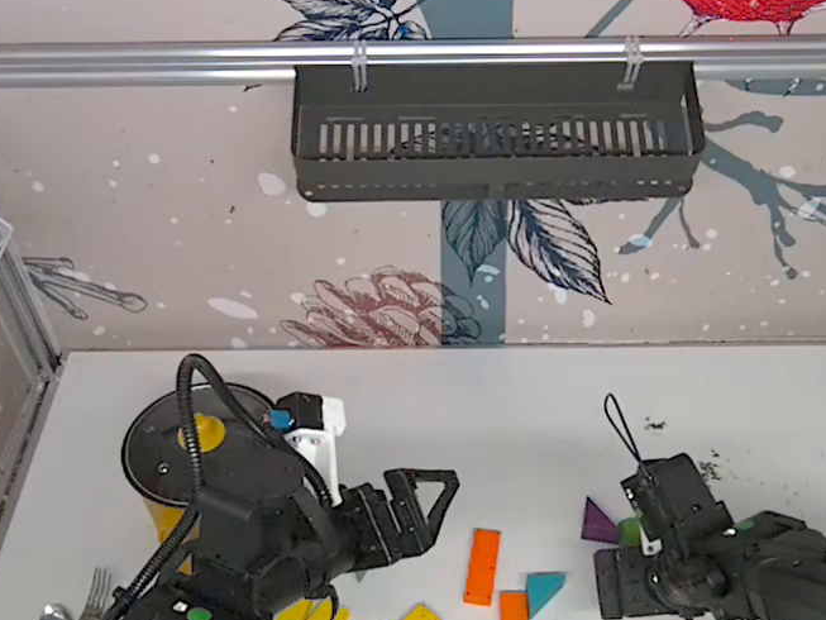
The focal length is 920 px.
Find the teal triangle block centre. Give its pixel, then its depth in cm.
(543, 585), 100.1 cm
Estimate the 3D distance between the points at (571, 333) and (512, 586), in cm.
40.9
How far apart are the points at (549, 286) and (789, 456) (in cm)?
36.8
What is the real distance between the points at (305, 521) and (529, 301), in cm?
69.0
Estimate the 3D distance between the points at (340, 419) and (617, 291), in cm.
60.5
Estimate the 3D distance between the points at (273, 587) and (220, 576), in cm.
4.5
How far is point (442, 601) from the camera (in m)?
0.992
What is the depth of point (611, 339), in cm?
126.0
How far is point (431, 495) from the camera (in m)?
0.741
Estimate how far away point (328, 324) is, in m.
1.246
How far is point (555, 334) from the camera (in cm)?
125.9
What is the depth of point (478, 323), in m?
1.248
